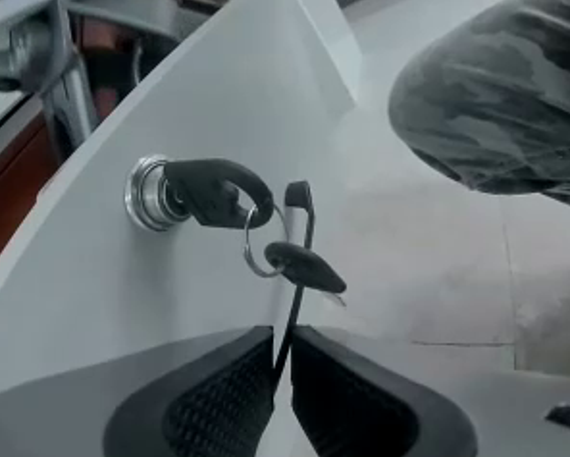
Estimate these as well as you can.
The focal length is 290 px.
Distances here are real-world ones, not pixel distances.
est. distance the spot at pixel 378,363 to the spot at pixel 520,151: 18.4 cm
est. distance the spot at pixel 420,29 to the spot at pixel 532,274: 92.6 cm
est. distance the spot at pixel 374,243 to the spot at pixel 361,64: 72.1 cm
